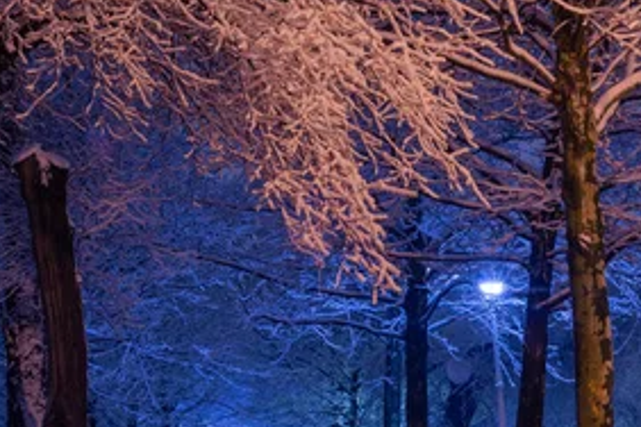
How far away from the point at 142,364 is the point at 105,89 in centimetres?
2405

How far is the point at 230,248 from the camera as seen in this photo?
102ft

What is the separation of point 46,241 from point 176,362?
67.9 ft

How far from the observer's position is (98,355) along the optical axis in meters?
37.5

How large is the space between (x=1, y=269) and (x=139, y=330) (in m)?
9.97

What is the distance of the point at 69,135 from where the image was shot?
2318cm

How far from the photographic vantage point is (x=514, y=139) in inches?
898

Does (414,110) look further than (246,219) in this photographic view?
No

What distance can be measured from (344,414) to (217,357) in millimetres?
7743

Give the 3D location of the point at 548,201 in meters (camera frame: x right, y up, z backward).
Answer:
(2.76, 0.15, -18.55)

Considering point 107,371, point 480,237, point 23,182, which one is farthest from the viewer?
point 107,371

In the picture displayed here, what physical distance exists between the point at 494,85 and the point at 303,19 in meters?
9.46

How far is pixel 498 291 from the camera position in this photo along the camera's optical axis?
1205 inches

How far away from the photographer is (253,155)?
11922 millimetres

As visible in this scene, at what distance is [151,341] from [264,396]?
12572 millimetres

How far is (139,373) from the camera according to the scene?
34.8m

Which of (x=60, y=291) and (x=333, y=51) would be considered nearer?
(x=333, y=51)

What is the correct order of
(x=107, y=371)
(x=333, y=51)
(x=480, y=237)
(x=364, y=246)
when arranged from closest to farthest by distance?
1. (x=333, y=51)
2. (x=364, y=246)
3. (x=480, y=237)
4. (x=107, y=371)

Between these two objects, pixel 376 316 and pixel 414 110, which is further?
pixel 376 316

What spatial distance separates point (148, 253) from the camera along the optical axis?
93.4 ft

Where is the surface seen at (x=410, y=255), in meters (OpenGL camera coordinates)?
(1.24, -0.58, -21.17)

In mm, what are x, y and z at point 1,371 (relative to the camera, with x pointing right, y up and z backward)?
(-8740, -4323, -41981)

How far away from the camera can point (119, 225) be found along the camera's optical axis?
2681 centimetres
